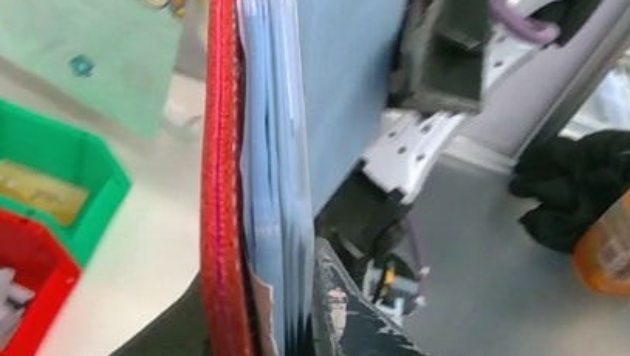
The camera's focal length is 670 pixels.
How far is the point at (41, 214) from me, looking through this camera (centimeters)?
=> 58.6
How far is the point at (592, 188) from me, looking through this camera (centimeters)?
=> 88.0
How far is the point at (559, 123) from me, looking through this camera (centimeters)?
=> 91.8
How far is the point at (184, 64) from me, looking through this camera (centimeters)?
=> 86.4
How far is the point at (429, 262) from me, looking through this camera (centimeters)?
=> 79.9
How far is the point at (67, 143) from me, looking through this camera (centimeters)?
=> 66.8
